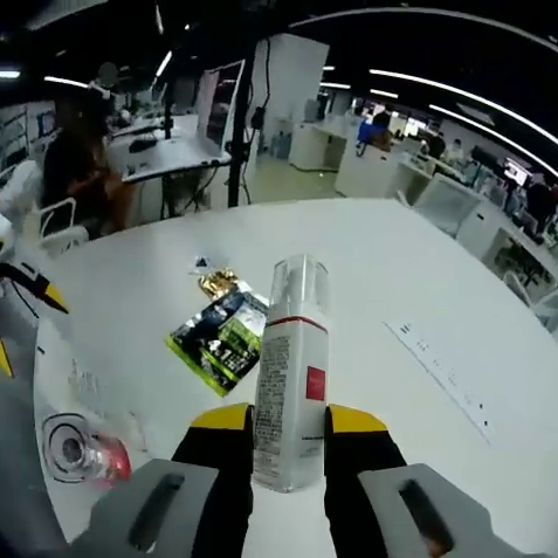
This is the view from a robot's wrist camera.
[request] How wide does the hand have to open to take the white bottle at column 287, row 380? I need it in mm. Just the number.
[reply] 32
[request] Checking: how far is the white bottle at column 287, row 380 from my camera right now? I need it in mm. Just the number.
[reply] 103
